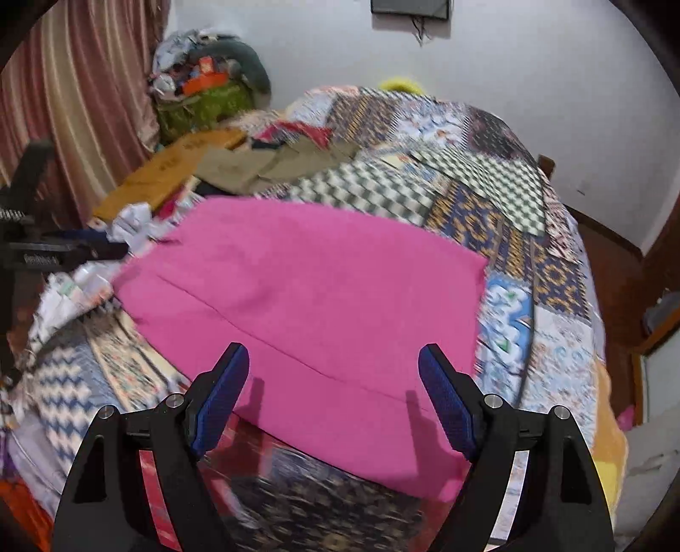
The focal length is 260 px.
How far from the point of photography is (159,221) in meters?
0.43

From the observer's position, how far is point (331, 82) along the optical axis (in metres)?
1.24

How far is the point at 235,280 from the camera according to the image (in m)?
0.19

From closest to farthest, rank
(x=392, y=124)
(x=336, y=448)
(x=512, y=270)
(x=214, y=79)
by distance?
1. (x=336, y=448)
2. (x=512, y=270)
3. (x=392, y=124)
4. (x=214, y=79)

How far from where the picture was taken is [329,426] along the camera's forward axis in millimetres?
127

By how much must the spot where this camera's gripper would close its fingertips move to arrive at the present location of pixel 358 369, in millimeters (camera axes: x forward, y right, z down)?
(24, 15, 17)

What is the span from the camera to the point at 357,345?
0.540 feet

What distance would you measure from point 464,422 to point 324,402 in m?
0.09

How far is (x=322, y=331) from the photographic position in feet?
0.56

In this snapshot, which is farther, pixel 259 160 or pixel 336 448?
pixel 259 160

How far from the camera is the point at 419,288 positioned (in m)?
0.20

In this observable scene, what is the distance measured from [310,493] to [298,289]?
13.7cm

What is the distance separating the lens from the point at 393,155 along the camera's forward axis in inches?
14.14

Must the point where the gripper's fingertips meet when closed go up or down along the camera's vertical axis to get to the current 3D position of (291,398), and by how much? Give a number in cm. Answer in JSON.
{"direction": "down", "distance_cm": 3.0}

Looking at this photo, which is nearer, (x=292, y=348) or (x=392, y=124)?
(x=292, y=348)

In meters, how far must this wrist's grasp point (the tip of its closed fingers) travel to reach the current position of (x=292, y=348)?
0.04

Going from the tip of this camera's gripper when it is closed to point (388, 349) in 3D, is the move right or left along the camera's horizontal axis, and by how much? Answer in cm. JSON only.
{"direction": "right", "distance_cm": 3.5}

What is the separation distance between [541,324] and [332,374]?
252mm

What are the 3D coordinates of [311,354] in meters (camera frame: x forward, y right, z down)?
(0.158, -0.013, 0.045)

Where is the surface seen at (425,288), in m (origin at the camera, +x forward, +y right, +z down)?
(0.201, 0.074, 0.006)

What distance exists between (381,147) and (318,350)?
0.49m

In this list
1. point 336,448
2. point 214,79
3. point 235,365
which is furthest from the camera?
point 214,79

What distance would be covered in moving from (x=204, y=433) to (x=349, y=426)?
3.44 inches

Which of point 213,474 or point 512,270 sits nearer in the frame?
point 213,474

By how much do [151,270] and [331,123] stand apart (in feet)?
2.02

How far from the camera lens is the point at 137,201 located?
542mm

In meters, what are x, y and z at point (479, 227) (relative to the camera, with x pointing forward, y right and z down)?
(0.322, 0.205, -0.075)
